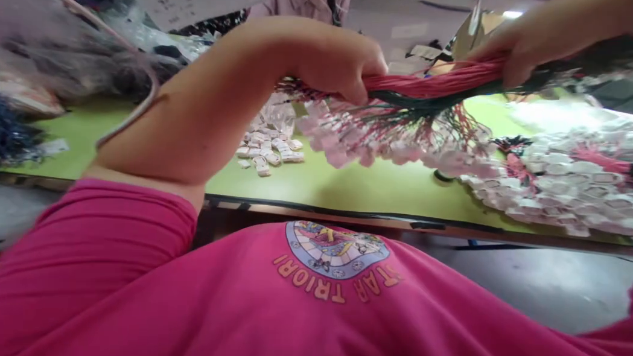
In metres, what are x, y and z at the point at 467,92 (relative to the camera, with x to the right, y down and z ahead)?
(0.182, -0.136, 0.227)

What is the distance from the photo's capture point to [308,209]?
403 mm

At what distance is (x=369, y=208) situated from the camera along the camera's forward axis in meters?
0.412

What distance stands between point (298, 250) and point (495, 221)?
49.3 cm

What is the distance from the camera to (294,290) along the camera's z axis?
172 mm

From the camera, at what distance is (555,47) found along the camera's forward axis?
16.0 centimetres

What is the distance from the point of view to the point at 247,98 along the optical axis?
0.534 ft

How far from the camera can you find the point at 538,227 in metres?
0.480

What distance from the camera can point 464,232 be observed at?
43.5 centimetres

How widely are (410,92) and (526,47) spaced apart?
0.093m

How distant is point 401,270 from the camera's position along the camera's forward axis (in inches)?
7.56

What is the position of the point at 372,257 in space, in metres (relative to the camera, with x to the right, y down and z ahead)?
(0.056, 0.105, 0.191)

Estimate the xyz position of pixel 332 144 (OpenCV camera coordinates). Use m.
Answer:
(0.022, -0.062, 0.259)

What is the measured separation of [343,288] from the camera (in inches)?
7.20
